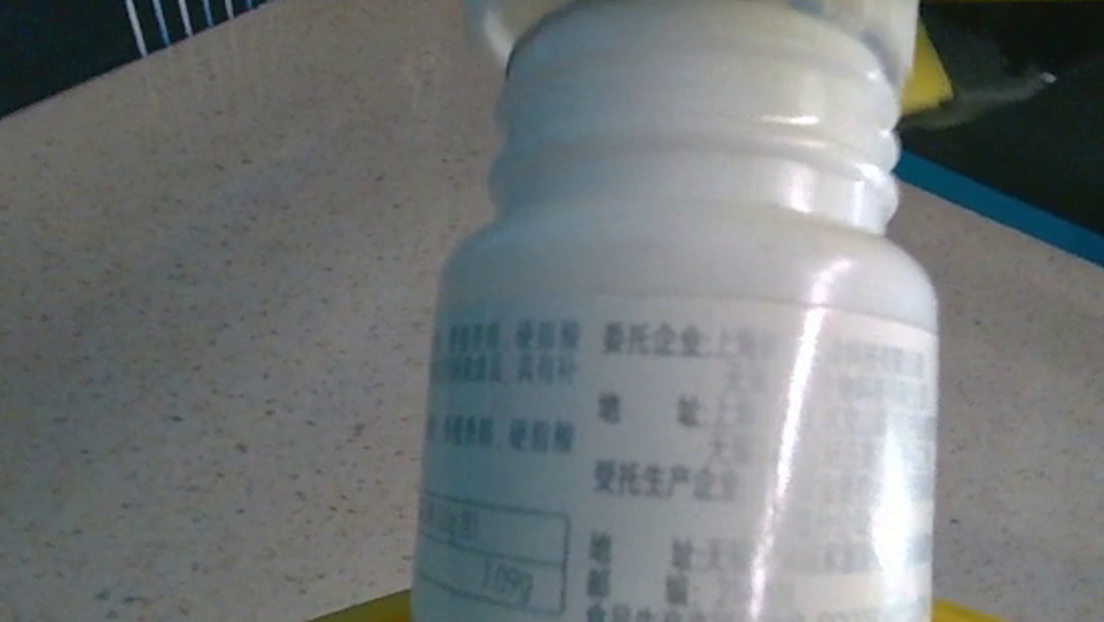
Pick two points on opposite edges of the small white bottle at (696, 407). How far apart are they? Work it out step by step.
True size ≈ 4.2 cm
Endpoints: (430, 400), (933, 415)
Size in pixels = √((933 - 430)² + (415 - 400)²) = 503 px
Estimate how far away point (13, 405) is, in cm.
31.8
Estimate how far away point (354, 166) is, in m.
0.467
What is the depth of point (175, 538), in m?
0.297
